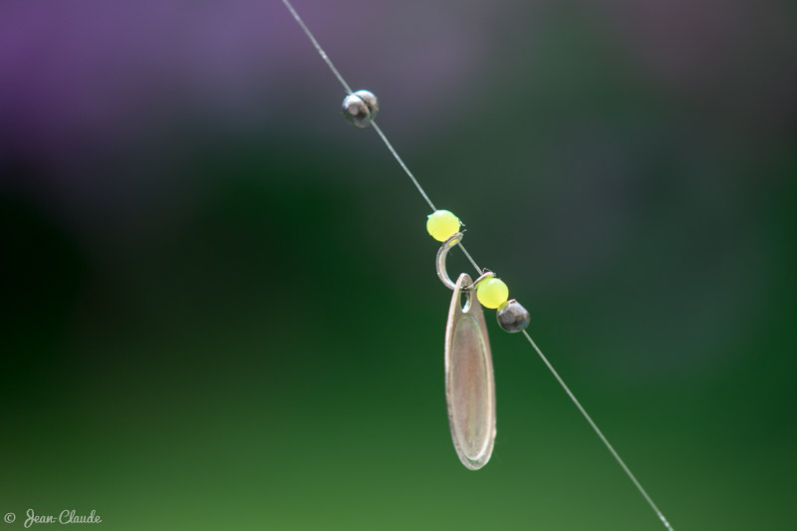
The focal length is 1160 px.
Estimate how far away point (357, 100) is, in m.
0.099
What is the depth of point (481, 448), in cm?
9.5
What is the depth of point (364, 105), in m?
0.099
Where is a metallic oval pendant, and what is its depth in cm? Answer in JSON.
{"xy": [469, 379], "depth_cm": 9.5}
